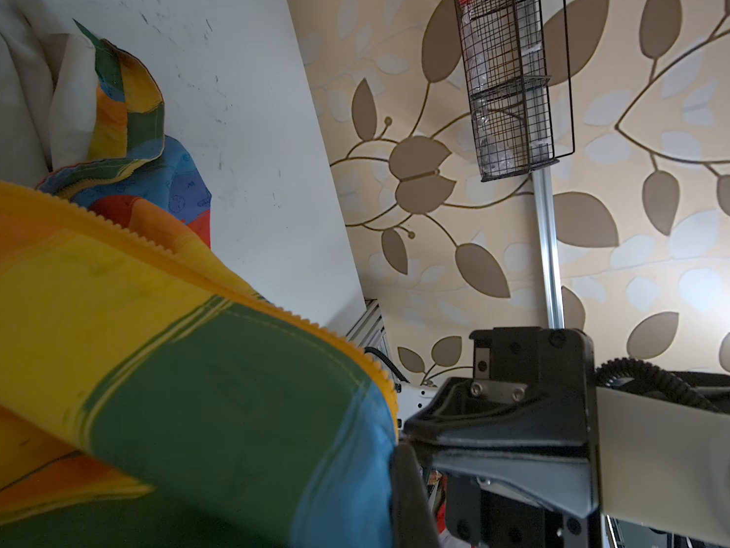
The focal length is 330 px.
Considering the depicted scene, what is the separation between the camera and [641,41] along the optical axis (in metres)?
0.491

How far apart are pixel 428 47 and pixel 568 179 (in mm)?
352

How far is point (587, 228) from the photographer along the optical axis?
0.600 metres

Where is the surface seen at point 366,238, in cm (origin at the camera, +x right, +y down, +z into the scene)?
(0.9, -8.0, 80.1)

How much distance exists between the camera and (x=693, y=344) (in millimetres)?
589

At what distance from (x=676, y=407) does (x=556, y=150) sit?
0.571 m

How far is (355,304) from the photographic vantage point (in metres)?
0.732

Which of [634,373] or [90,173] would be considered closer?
[634,373]

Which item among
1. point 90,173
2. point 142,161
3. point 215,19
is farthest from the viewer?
point 215,19

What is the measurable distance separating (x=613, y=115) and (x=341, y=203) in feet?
1.829

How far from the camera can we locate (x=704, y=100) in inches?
18.96

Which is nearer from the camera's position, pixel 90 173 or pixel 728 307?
pixel 90 173

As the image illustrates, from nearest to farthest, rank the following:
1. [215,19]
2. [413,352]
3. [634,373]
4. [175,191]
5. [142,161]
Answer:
1. [634,373]
2. [142,161]
3. [175,191]
4. [215,19]
5. [413,352]

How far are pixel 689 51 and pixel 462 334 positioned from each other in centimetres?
61.2

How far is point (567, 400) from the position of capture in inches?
5.19

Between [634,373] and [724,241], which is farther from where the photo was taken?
[724,241]

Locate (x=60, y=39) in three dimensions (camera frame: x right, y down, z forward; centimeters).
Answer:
(-23.6, -17.1, 27.7)

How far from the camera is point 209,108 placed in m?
0.446

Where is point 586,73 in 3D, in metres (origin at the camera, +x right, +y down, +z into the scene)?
(0.377, -0.316, 0.530)

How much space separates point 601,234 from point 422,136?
1.286 ft

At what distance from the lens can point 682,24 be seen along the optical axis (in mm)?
467

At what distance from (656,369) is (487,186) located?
1.866 feet

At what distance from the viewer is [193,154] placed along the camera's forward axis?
41.9cm
